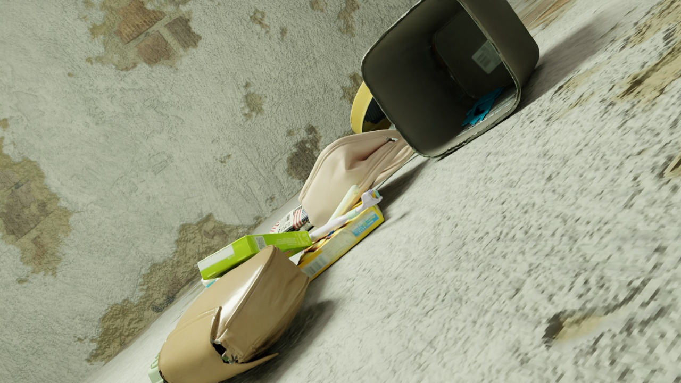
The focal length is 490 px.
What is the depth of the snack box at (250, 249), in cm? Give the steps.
Edges: (197, 266), (309, 233)
Physical size ≈ 15.8 cm
Size in the image = √((309 - 197)² + (266 - 233)²) = 117 px
Distance = focal length · physical size / size in the image = 490 · 15.8 / 117 = 66.2 cm
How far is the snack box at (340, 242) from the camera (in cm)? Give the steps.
Edges: (302, 271), (379, 208)
Physical size ≈ 14.6 cm
Size in the image = √((379 - 302)² + (271 - 208)²) = 99 px
Distance = focal length · physical size / size in the image = 490 · 14.6 / 99 = 72.3 cm
